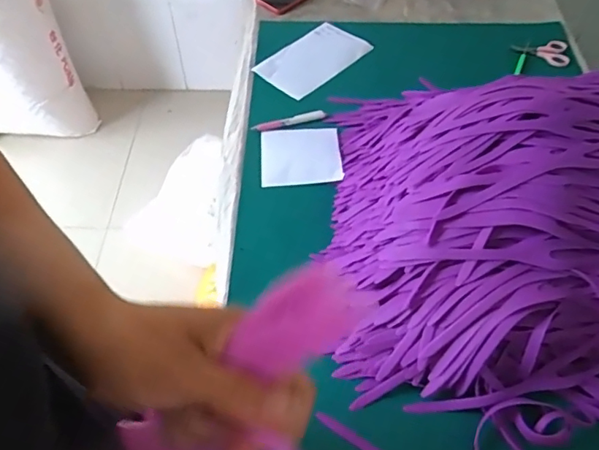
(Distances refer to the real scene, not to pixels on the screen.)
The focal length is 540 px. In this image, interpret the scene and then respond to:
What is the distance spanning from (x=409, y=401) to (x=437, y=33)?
0.86m

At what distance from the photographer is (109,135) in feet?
7.12

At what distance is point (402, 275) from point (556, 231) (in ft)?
0.59

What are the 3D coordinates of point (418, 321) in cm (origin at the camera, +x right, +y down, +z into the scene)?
(14.2, 11.6, 64.5)

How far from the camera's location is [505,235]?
620 millimetres

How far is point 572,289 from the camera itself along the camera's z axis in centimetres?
60.4

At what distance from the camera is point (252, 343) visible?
0.822 ft

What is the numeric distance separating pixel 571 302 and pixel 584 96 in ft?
0.89

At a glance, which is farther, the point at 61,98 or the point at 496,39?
the point at 61,98

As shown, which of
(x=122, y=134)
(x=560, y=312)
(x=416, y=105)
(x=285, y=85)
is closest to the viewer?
(x=560, y=312)

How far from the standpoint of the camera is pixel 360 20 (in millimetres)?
1175

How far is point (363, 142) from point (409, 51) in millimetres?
398

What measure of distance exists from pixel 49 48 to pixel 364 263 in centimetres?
164.7

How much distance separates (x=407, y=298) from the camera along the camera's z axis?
0.65 m

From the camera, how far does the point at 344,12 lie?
1.23 metres

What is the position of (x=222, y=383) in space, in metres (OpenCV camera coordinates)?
(-0.036, 0.073, 0.250)

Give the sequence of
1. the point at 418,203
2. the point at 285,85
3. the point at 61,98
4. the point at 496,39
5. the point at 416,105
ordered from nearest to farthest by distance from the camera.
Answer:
the point at 418,203
the point at 416,105
the point at 285,85
the point at 496,39
the point at 61,98

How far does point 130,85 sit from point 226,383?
2287mm

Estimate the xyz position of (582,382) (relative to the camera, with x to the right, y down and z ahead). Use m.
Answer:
(0.334, 0.186, 0.638)

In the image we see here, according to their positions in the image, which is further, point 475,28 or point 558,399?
point 475,28

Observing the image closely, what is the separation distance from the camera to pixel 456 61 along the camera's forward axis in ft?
3.87

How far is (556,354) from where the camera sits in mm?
642
